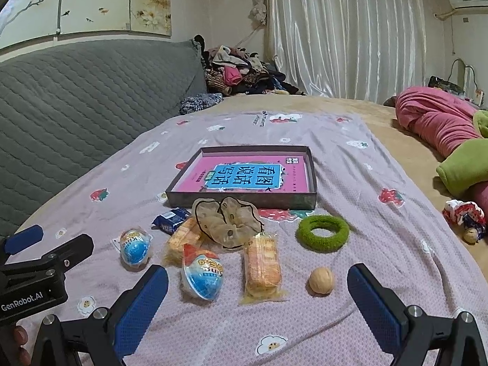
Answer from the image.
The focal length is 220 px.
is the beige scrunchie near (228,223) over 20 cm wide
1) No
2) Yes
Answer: 1) No
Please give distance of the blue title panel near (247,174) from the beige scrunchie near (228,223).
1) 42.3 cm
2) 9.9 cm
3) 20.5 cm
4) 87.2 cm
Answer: 3) 20.5 cm
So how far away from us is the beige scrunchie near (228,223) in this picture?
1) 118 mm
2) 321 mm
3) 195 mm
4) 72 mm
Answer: 2) 321 mm
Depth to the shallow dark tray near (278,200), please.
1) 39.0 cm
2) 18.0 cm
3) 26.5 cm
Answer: 1) 39.0 cm
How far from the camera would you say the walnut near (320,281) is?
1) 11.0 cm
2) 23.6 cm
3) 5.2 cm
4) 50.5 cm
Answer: 2) 23.6 cm
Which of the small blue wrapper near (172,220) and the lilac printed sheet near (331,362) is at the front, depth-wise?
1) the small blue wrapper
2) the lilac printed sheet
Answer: 2) the lilac printed sheet
